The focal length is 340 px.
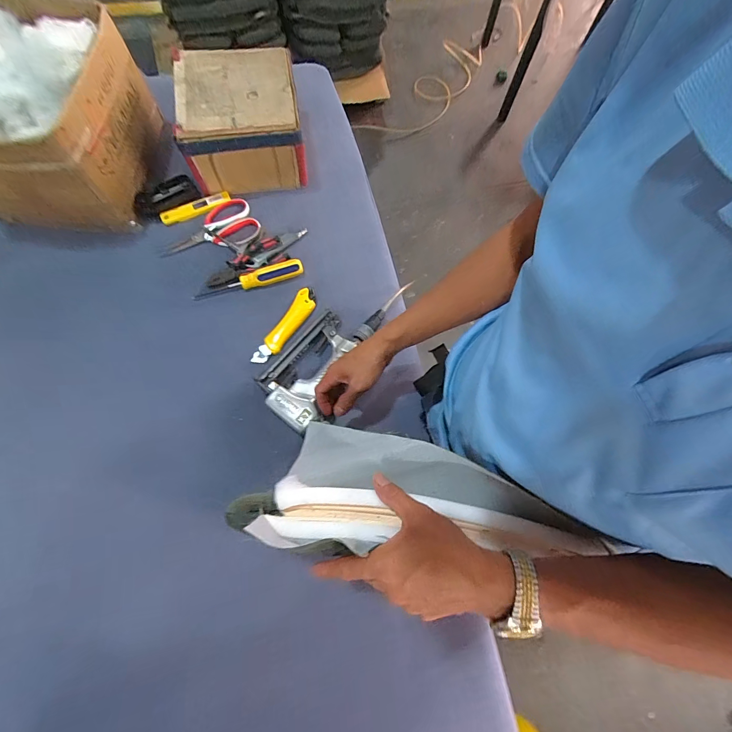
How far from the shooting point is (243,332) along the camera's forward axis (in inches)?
24.05

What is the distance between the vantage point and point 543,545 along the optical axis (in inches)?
13.45

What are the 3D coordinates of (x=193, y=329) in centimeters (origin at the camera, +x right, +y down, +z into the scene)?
(-30.5, -6.5, 60.8)

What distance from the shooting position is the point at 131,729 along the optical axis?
1.361 ft

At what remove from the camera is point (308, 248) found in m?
0.671

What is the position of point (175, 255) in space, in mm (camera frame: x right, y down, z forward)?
(-362, -210, 655)

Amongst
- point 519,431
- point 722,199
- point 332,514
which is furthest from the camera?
point 332,514

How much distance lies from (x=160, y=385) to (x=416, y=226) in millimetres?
1353

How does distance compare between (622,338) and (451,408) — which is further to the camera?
(451,408)

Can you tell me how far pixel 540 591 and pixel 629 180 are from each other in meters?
0.285

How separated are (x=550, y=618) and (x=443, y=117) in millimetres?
2158

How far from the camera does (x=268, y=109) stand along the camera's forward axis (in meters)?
0.605

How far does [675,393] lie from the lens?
18.2 cm

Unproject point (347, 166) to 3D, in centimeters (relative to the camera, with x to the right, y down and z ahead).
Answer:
(-4.2, -45.8, 78.9)

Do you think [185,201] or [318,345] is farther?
[185,201]

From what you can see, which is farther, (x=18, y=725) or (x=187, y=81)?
(x=187, y=81)

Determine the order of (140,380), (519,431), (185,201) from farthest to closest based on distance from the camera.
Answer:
(185,201) > (140,380) > (519,431)

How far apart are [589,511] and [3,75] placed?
0.928 meters

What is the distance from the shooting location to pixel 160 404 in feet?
1.868

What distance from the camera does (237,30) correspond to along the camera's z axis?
148.6cm

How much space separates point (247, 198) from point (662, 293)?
28.50 inches

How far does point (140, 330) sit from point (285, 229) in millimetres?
319

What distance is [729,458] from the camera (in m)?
0.174
